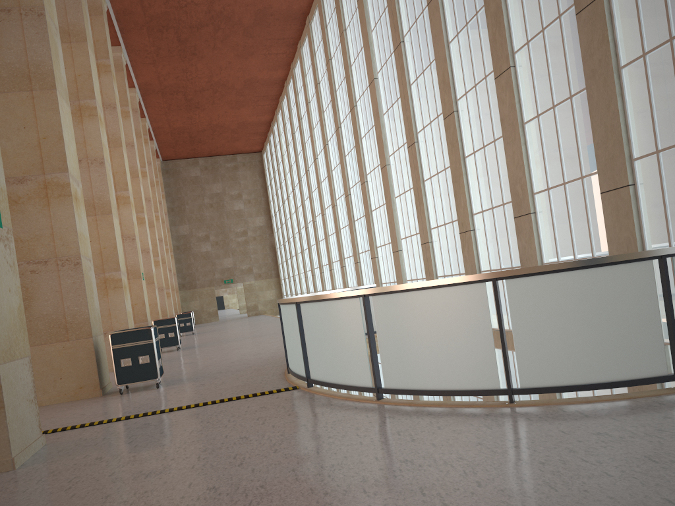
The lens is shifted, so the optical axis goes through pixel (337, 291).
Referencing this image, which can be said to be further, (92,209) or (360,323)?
(92,209)

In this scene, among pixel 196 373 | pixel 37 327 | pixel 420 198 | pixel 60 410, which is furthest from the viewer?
pixel 420 198

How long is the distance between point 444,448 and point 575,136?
336 inches

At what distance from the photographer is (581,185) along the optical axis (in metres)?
12.1

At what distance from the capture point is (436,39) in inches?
689

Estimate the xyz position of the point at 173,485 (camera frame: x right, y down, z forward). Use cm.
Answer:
(-177, 209, 628)

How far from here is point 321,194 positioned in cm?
3633

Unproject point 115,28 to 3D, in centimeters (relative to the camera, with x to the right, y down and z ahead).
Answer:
(-1197, -1417, 3140)

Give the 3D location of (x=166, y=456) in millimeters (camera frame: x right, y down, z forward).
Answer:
(-2219, 2142, 7568)

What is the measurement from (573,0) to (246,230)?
52925 mm

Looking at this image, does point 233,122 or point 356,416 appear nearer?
point 356,416

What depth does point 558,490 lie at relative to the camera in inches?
184

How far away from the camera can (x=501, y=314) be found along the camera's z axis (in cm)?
769

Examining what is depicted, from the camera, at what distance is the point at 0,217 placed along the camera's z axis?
895 centimetres

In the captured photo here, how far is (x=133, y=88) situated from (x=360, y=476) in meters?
40.3

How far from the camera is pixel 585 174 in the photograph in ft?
39.3

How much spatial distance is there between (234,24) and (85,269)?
23.2 meters

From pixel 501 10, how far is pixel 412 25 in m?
6.03

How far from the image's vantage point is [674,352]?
7180 mm

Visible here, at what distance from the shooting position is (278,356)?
17.8m

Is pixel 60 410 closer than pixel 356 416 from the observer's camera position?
No

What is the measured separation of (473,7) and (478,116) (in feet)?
9.09

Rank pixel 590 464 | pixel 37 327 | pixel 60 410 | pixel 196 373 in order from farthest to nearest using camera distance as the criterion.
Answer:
pixel 196 373 → pixel 37 327 → pixel 60 410 → pixel 590 464
